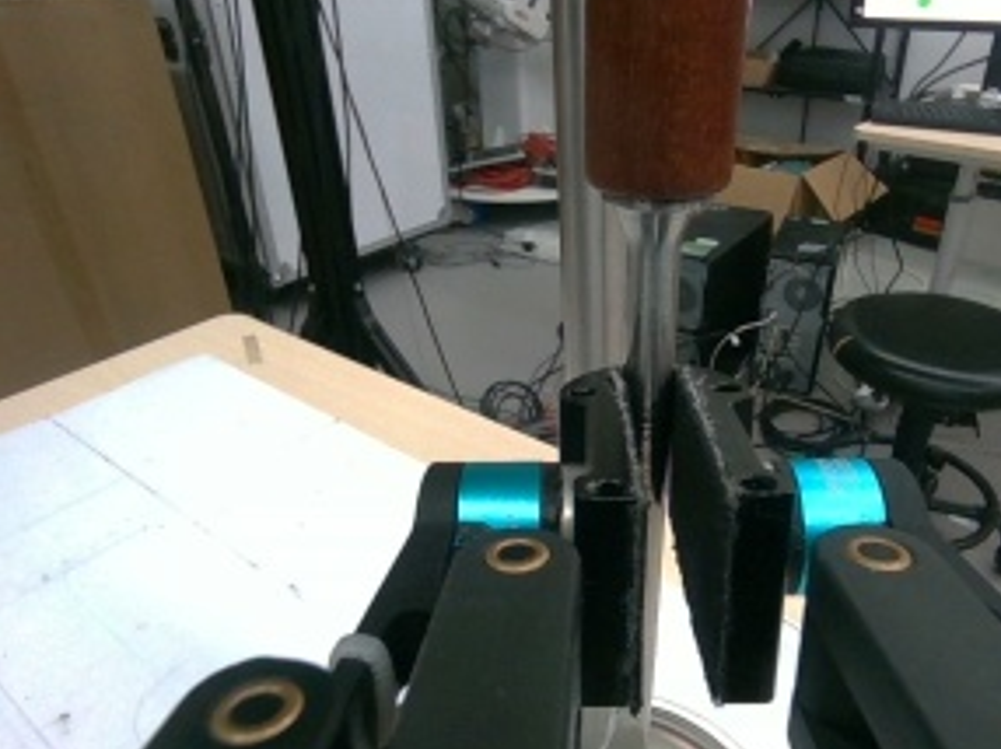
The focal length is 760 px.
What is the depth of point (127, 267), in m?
1.920
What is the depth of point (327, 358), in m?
0.708
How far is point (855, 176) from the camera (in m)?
2.576
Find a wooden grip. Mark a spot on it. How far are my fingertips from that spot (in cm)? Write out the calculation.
Where the fingertips would meet: pixel (629, 449), depth ~ 11.2 cm
Wooden grip: pixel (666, 29), depth ~ 9.2 cm
Forward = object depth - fingertip depth = 9.2 - 11.2 = -2.0 cm
Right of the fingertips ~ 0.3 cm
Down from the fingertips ~ -5.2 cm
Distance = sqrt(forward**2 + right**2 + down**2) = sqrt((-2.0)**2 + 0.3**2 + (-5.2)**2) = 5.6 cm
